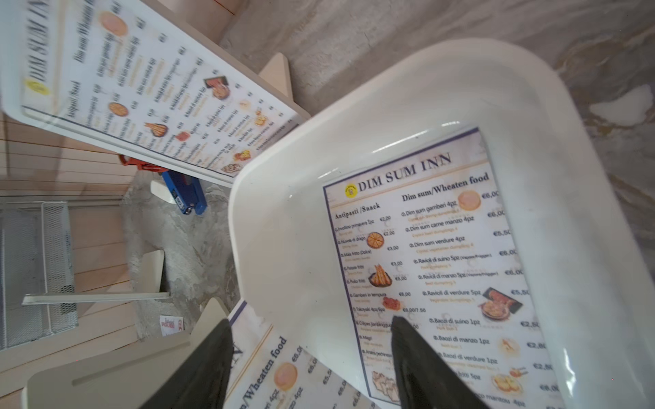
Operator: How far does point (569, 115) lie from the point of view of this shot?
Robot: approx. 9.1 cm
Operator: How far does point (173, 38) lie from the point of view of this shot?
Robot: approx. 15.4 cm
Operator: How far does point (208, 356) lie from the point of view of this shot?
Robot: approx. 7.4 cm
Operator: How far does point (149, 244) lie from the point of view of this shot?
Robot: approx. 62.6 cm
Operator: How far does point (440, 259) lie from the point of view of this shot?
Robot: approx. 17.8 cm
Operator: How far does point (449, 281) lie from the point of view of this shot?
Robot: approx. 17.5 cm
